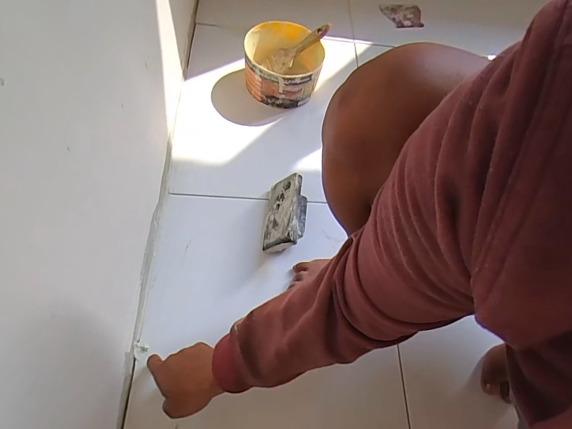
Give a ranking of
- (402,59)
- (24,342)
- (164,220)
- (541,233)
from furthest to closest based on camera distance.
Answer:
(164,220)
(24,342)
(402,59)
(541,233)

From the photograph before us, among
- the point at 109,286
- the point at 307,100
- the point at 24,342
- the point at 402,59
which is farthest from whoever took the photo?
the point at 307,100

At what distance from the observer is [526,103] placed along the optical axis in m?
0.126

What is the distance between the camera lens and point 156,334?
532 mm

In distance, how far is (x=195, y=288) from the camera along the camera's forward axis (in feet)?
1.874

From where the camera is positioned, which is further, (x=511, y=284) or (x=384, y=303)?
(x=384, y=303)

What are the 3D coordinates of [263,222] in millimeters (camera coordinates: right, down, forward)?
(-41, 15, 627)

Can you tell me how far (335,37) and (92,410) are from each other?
959 mm

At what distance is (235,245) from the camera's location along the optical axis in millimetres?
608

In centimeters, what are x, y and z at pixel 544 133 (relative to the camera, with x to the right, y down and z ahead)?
(9.0, -2.8, 12.0)

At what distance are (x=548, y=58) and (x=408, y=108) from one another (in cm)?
10.9

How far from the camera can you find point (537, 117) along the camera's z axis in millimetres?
122

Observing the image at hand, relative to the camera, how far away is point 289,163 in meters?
0.728

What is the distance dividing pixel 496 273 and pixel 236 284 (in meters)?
0.486

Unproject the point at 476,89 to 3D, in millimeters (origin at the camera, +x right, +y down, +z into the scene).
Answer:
(88, -57, 158)

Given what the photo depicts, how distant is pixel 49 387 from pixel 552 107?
55.6 cm

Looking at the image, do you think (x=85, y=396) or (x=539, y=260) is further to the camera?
(x=85, y=396)

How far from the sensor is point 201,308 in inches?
22.16

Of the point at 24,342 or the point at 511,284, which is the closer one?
the point at 511,284

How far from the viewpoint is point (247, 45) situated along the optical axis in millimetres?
760

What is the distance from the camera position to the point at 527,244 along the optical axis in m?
0.129

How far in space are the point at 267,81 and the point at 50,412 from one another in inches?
25.22

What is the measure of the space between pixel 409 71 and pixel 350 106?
0.147 ft
